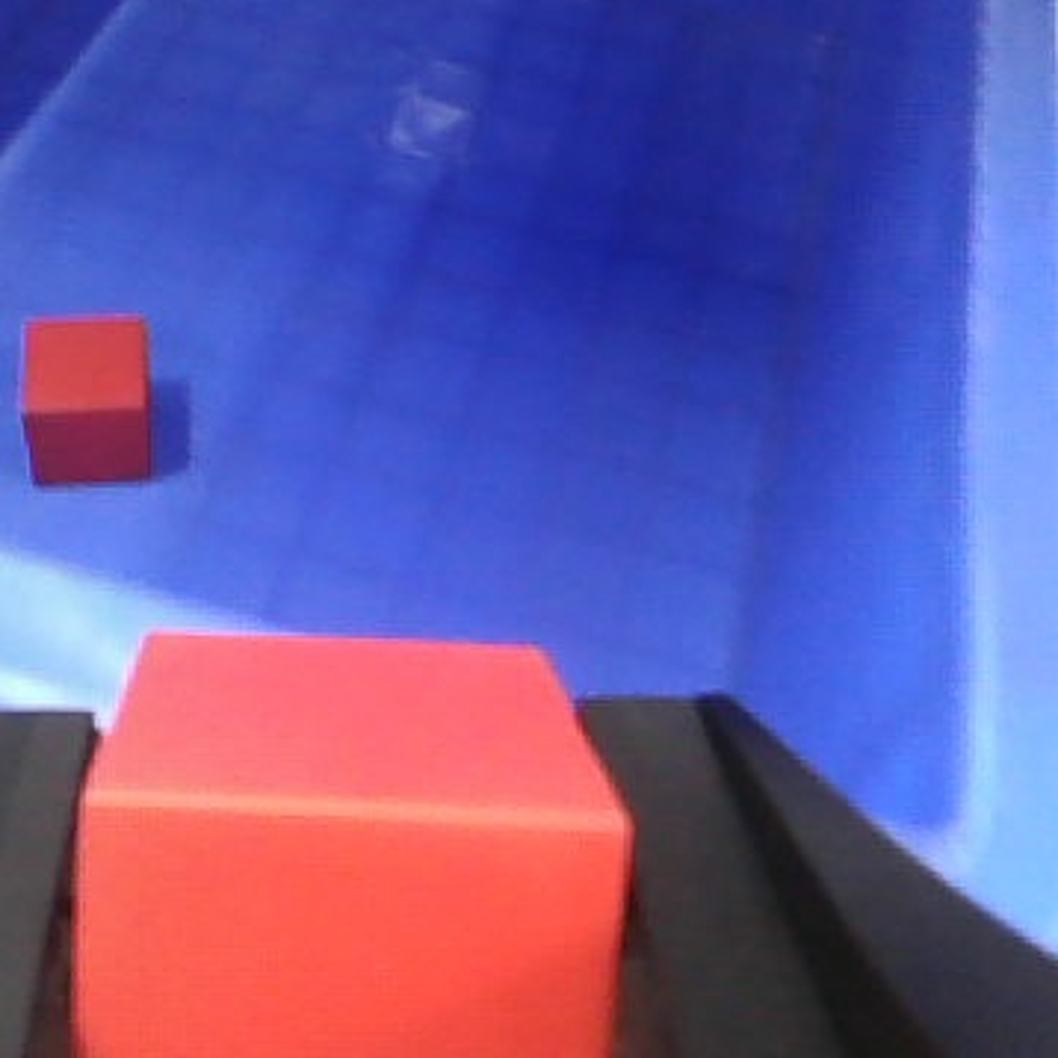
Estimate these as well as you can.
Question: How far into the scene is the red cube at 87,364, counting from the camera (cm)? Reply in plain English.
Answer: The z-distance from the camera to the red cube at 87,364 is 41.7 cm.

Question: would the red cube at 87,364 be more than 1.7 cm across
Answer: Yes.

